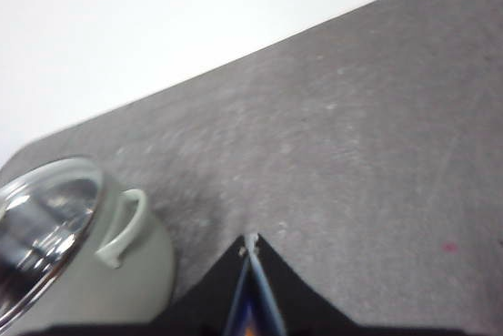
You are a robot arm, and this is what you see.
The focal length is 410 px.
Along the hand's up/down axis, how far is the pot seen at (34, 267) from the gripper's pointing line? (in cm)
down by 20.9
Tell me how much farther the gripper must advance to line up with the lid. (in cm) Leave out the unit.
29.5
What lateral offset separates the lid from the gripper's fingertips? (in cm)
left by 26.4
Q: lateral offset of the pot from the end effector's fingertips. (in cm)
left by 24.9
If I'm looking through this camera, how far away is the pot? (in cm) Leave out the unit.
47.7
